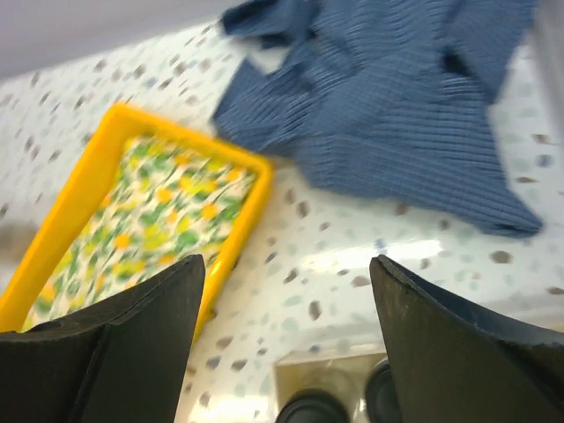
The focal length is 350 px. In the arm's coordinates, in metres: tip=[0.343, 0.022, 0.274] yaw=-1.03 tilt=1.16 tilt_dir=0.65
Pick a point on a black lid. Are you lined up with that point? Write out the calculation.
Black lid: pixel (312, 405)
Spot straight below the gripper: (344, 293)
Offset right in the image ≈ -0.018 m
Offset up in the image ≈ -0.093 m
Image right, in the arm's axes = (cos(yaw), sin(yaw)) = (cos(-1.03), sin(-1.03)) = (0.515, -0.857)
Image up, in the arm's axes = (-sin(yaw), cos(yaw)) = (0.857, 0.515)
Move = offset right * image right + offset up * image up = -0.018 * (0.515, -0.857) + (-0.093) * (0.857, 0.515) = (-0.089, -0.032) m
New position = tip + move = (0.343, 0.022) + (-0.089, -0.032) = (0.254, -0.010) m
Length of the move = sqrt((-0.089)^2 + (-0.032)^2) = 0.095 m
Lined up (within 0.02 m)? 0.095 >= 0.02, so no
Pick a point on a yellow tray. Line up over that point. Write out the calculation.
Yellow tray: pixel (86, 187)
Spot straight below the gripper: (344, 293)
Offset right in the image ≈ -0.323 m
Offset up in the image ≈ 0.136 m
Image right, in the arm's axes = (cos(yaw), sin(yaw)) = (cos(-1.03), sin(-1.03)) = (0.515, -0.857)
Image up, in the arm's axes = (-sin(yaw), cos(yaw)) = (0.857, 0.515)
Move = offset right * image right + offset up * image up = -0.323 * (0.515, -0.857) + 0.136 * (0.857, 0.515) = (-0.050, 0.347) m
New position = tip + move = (0.343, 0.022) + (-0.050, 0.347) = (0.293, 0.369) m
Length of the move = sqrt((-0.050)^2 + 0.347^2) = 0.351 m
Lined up before the move (within 0.02 m)? 0.351 >= 0.02, so no
